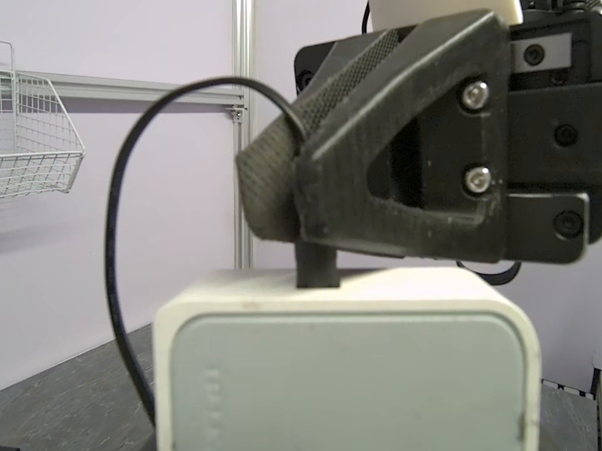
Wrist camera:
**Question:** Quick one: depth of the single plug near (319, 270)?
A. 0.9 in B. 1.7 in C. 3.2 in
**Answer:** C

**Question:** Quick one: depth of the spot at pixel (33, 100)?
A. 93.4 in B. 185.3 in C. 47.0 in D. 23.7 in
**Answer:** D

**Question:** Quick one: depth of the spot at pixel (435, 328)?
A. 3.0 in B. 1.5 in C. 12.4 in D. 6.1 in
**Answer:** A

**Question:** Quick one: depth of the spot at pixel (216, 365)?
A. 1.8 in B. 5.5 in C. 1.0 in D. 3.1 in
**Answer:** D

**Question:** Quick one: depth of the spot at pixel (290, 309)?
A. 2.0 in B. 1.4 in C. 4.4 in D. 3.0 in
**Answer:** D

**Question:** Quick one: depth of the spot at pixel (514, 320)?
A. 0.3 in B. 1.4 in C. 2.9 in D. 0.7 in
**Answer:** C

